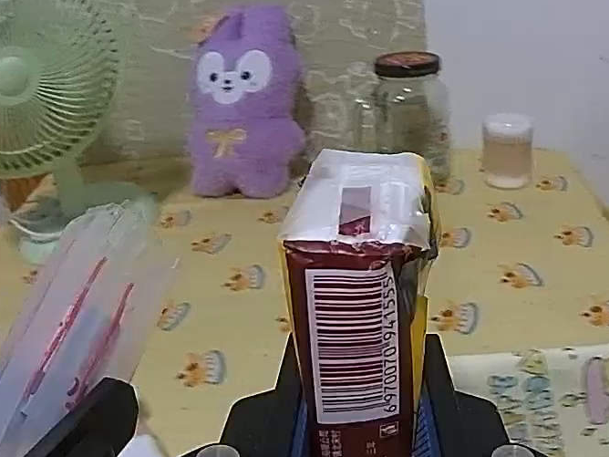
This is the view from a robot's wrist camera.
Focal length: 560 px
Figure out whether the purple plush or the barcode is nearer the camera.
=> the barcode
